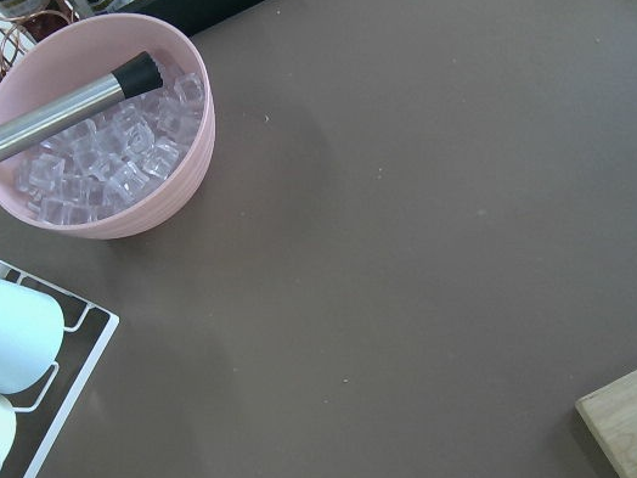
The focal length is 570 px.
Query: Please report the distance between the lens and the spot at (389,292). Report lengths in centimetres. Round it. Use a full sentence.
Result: In camera coordinates, the spot at (389,292) has a depth of 46cm.
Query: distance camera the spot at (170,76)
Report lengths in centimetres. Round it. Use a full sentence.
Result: From where the picture was taken, the spot at (170,76) is about 49cm away.
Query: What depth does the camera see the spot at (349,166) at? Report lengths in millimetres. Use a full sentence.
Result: The spot at (349,166) sits 507mm from the camera.
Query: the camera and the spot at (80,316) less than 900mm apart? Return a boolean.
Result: true
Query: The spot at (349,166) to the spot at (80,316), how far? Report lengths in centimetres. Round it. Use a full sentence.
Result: Measured point to point, the spot at (349,166) and the spot at (80,316) are 27cm apart.
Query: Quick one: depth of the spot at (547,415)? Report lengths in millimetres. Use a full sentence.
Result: Seen from the camera, the spot at (547,415) lies at a depth of 407mm.
